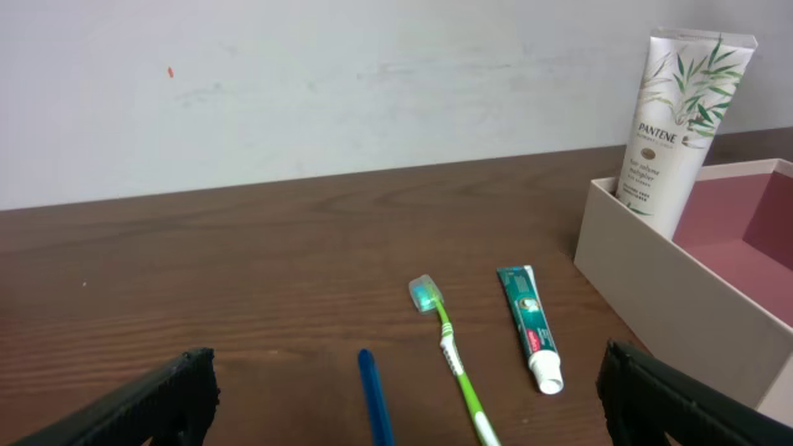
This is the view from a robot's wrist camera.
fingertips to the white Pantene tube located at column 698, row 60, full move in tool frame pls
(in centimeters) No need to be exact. right by 19 centimeters, up by 5 centimeters, forward by 21 centimeters
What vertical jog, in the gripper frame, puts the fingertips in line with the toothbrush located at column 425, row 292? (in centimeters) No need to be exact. down by 14 centimeters
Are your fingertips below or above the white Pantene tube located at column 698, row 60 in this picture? below
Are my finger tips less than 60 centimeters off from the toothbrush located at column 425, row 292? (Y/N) Y
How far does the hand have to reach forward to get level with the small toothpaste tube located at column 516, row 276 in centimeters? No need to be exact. 24 centimeters
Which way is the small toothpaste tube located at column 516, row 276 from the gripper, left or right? right
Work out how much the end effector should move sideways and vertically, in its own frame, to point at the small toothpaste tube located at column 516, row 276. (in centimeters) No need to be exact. right by 11 centimeters, down by 13 centimeters
